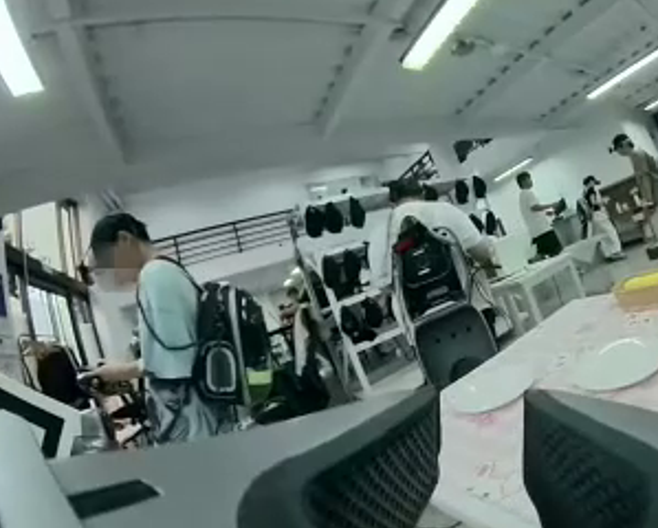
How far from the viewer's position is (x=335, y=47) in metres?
2.912

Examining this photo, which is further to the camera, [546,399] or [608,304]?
[608,304]

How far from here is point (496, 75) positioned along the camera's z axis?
358.8 centimetres

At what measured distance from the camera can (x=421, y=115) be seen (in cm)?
435.4

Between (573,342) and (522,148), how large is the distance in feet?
16.107

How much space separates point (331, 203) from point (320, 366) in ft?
5.296

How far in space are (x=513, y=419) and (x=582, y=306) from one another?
53.5 centimetres

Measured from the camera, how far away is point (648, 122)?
130.23 inches

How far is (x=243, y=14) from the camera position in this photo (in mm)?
2281

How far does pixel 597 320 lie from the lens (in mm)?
598

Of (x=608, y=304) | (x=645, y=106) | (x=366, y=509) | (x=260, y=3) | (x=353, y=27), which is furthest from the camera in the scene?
(x=645, y=106)

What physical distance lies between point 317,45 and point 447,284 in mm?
2636

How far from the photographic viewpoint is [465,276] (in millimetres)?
1389

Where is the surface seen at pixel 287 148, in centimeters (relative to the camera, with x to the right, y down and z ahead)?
(-55.4, -136.4, 408.6)

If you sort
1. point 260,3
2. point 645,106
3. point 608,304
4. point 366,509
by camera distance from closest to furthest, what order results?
point 366,509 < point 608,304 < point 260,3 < point 645,106

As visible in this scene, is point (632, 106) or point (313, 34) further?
point (632, 106)

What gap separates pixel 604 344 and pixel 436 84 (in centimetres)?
400.9

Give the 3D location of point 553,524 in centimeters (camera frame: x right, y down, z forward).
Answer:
(5.5, 7.9, 6.8)

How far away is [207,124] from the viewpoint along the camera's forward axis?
3686 millimetres

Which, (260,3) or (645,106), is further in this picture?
(645,106)

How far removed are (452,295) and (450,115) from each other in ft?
13.323

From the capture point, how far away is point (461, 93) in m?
3.926

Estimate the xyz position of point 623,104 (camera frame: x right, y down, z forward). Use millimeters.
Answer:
(4467, -2602, 3467)
